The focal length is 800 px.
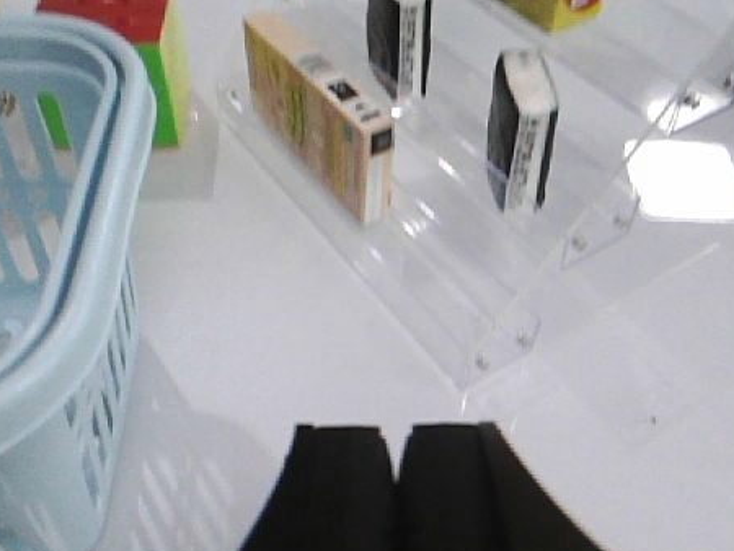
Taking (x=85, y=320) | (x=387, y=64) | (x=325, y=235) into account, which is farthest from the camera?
(x=325, y=235)

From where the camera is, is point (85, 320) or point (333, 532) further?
point (85, 320)

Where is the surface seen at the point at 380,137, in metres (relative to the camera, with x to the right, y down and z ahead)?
(0.008, -0.084, 0.489)

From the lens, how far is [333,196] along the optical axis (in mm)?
561

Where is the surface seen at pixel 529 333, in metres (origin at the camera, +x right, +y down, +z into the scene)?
(0.093, 0.033, 0.457)

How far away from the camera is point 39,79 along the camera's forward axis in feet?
1.23

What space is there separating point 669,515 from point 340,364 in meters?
0.19

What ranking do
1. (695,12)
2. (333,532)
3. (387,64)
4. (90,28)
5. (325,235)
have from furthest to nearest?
(695,12) → (325,235) → (387,64) → (90,28) → (333,532)

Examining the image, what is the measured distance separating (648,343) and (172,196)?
329 millimetres

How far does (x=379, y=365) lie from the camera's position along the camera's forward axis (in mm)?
471

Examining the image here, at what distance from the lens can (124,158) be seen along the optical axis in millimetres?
307

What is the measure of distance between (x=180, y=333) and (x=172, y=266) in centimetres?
5.5

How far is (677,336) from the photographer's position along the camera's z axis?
491mm

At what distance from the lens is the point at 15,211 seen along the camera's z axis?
1.413 ft

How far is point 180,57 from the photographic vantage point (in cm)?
59.9

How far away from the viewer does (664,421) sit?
451 millimetres

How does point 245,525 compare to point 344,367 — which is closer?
point 245,525

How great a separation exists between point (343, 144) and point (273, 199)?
77mm

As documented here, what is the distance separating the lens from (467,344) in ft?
1.58

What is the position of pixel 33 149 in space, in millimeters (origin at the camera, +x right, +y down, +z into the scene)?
(-172, -65, 421)

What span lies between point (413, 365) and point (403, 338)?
0.02 metres

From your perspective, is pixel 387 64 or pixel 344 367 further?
pixel 387 64

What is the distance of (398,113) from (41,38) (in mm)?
218
